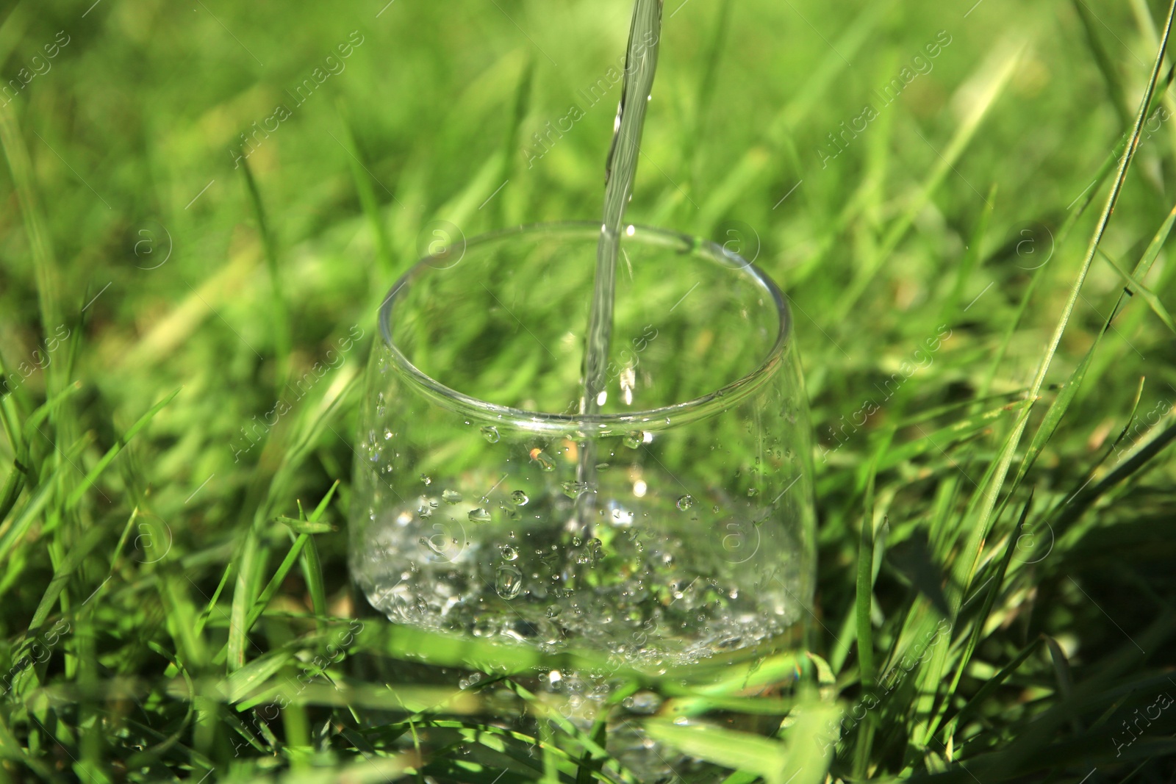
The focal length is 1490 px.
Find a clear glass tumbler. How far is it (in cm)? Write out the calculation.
Location: (569, 481)
Edges: (368, 389), (813, 519)
Size in the image = √((813 - 368)² + (519 - 389)²) = 464 px
Real size ≈ 8.9 cm
Distance from the camera = focal length × real size / size in the image = 1490 × 8.9 / 464 = 28.6 cm
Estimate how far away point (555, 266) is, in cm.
32.3
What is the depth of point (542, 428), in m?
0.26
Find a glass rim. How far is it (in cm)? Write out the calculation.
Location: (583, 419)
Edges: (389, 348), (785, 344)
Size in the image = √((785 - 389)² + (348 - 344)²) = 396 px
Real size ≈ 6.9 cm
Distance from the camera = focal length × real size / size in the image = 1490 × 6.9 / 396 = 26.0 cm
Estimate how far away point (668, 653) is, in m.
0.28
